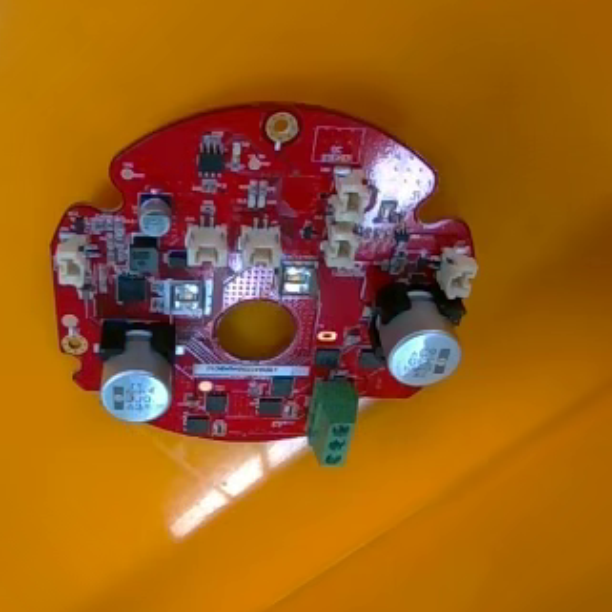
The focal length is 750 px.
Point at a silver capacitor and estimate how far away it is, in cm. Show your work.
Location: (138, 382)
Opposite edges: (136, 330), (136, 422)
Apparent size = 422 − 330 = 92 px
Actual size ≈ 2.1 cm
Depth = focal length × actual size ÷ apparent size = 750 × 2.1 ÷ 92 = 17.1 cm
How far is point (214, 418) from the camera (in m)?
0.19
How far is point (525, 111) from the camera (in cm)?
15.7
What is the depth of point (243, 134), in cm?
14.3
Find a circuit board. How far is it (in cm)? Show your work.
Location: (199, 220)
Opposite edges: (54, 271), (437, 271)
Apparent size = 437 − 54 = 383 px
Actual size ≈ 8.3 cm
Depth = focal length × actual size ÷ apparent size = 750 × 8.3 ÷ 383 = 16.3 cm
